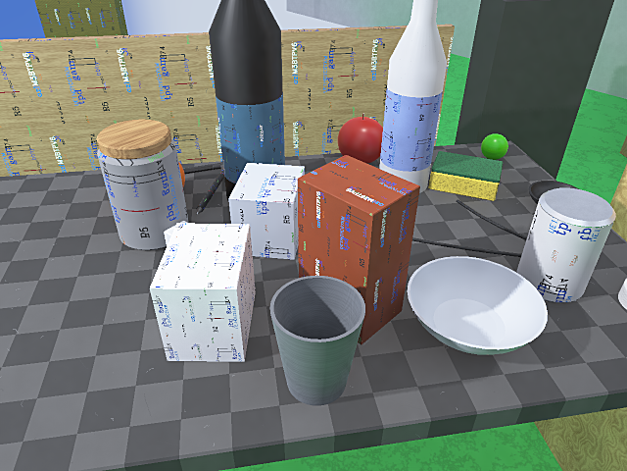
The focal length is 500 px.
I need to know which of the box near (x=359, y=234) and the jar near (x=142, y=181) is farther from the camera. The jar.
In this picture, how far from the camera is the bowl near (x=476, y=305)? 21.6 inches.
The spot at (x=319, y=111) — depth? 46.3 inches.
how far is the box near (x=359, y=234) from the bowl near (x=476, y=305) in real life 7.7 inches.
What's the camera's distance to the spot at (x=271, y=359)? 19.3 inches.
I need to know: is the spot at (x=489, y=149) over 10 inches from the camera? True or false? True.
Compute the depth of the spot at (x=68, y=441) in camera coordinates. 16.5 inches.
